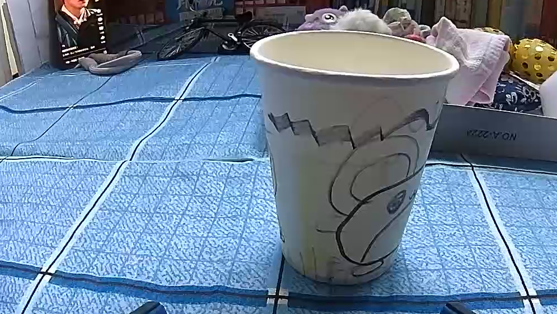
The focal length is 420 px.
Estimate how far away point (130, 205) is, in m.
0.213
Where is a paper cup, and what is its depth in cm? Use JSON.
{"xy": [350, 105], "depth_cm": 12.2}
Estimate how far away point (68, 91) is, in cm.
37.7
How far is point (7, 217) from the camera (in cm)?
19.8
